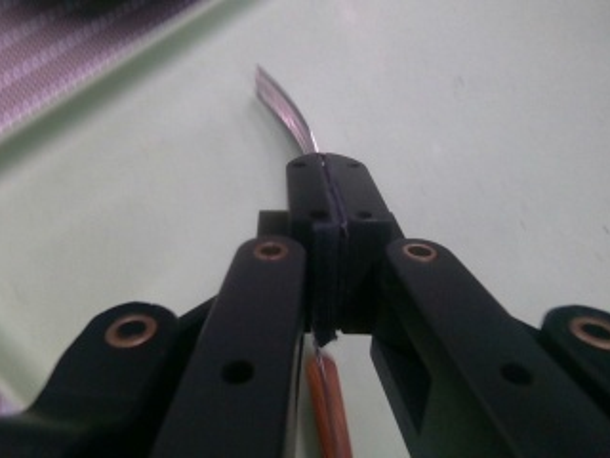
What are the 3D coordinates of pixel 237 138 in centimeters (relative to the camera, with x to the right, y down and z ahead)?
(-2.6, -3.5, 16.0)

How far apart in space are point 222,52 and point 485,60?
0.413 feet

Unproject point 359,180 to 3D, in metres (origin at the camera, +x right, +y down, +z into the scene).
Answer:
(0.013, -0.012, 0.103)

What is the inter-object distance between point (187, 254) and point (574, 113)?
200 mm

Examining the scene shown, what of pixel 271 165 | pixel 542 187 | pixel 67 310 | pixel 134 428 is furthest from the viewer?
pixel 542 187

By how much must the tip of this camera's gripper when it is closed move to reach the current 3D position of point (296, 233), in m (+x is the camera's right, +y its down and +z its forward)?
(-0.004, 0.006, -0.020)

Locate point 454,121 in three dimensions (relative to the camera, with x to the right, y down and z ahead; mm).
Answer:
(68, -49, 189)

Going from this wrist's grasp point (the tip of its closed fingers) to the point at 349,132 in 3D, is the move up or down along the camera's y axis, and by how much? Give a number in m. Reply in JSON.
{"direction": "up", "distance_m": 0.036}

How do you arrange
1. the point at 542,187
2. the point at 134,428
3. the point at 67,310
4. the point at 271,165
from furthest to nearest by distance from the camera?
the point at 542,187
the point at 271,165
the point at 67,310
the point at 134,428

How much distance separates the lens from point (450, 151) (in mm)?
185

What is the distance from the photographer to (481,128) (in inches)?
7.56

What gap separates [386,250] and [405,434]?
0.112 feet

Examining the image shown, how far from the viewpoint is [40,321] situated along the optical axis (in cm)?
13.0

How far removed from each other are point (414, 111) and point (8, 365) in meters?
0.178

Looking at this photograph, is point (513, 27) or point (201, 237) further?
point (513, 27)

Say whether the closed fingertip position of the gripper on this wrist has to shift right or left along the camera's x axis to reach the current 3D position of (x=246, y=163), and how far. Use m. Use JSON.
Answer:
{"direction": "left", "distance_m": 0.024}

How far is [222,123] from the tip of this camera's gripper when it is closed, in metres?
0.072

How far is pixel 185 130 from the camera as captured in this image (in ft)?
0.508

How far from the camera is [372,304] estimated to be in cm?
9.0

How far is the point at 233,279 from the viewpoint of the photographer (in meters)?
0.072

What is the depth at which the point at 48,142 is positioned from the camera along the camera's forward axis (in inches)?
5.47

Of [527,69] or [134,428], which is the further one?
[527,69]

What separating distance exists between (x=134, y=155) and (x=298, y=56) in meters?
0.079

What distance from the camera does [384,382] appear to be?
0.284ft

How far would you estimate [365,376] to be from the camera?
15.4cm

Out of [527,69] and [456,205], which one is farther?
[527,69]

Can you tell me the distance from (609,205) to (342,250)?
0.182 meters
